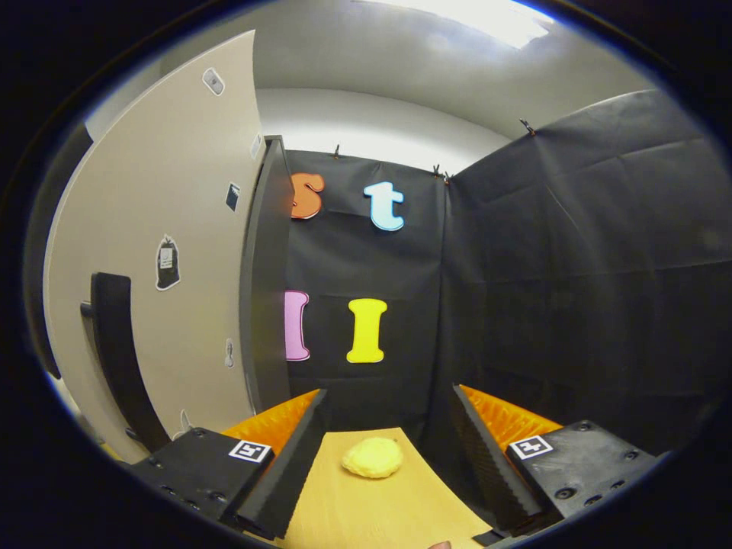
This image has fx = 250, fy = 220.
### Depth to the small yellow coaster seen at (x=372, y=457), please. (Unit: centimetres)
Close to 46 cm.

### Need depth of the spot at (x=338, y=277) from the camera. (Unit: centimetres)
Somewhere near 95 cm.

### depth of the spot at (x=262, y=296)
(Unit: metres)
Maybe 0.43 m.

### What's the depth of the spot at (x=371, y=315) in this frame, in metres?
Approximately 0.97 m.

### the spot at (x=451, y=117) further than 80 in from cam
Nope.

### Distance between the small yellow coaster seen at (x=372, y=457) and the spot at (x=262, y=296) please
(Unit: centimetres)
Estimated: 52 cm.

